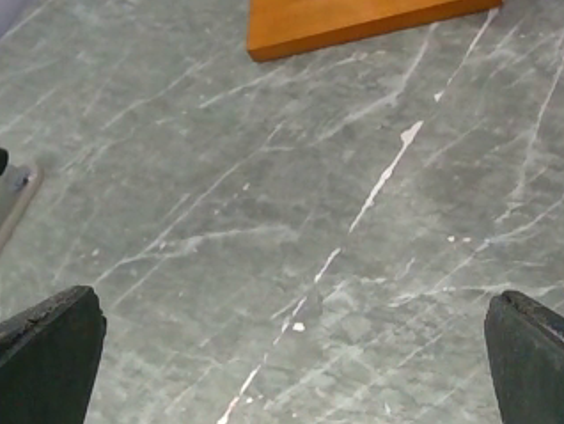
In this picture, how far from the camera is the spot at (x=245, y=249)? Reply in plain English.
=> The estimated depth of the spot at (x=245, y=249) from the camera is 534 mm.
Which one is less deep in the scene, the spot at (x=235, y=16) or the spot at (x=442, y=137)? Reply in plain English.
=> Of the spot at (x=235, y=16) and the spot at (x=442, y=137), the shallower in depth is the spot at (x=442, y=137).
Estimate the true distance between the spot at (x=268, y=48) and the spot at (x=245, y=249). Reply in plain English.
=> As the crow flies, the spot at (x=268, y=48) to the spot at (x=245, y=249) is 175 mm.
